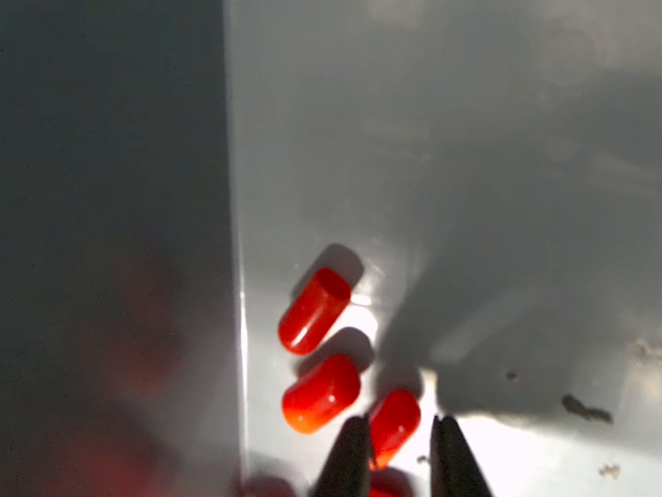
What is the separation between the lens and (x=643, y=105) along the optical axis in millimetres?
67

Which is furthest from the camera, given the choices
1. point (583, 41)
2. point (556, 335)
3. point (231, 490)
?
point (231, 490)

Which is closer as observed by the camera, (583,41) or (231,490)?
(583,41)

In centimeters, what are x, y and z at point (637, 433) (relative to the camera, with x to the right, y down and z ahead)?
(6.5, 3.7, 9.0)

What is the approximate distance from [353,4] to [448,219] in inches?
1.66

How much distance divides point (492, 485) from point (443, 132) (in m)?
0.058

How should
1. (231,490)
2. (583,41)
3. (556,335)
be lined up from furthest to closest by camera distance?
(231,490) → (556,335) → (583,41)

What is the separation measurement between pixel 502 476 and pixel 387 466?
0.044 m

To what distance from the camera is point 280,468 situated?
4.98 inches

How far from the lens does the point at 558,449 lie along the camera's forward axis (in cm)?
9.7

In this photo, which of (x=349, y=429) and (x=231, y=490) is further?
(x=231, y=490)

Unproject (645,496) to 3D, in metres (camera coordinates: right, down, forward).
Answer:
(0.070, 0.051, 0.095)

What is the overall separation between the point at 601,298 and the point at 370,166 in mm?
52

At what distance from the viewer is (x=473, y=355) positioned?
9.6 centimetres

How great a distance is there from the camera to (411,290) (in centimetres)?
9.5

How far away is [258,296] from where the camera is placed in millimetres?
109

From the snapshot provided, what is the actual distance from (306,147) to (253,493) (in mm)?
91

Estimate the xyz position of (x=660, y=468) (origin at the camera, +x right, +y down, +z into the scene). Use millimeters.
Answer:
(71, 44, 91)

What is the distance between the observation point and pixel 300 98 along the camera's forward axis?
0.288ft

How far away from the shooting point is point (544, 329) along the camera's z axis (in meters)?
0.088

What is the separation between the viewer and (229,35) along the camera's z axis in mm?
88

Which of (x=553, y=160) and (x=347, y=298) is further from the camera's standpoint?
(x=347, y=298)
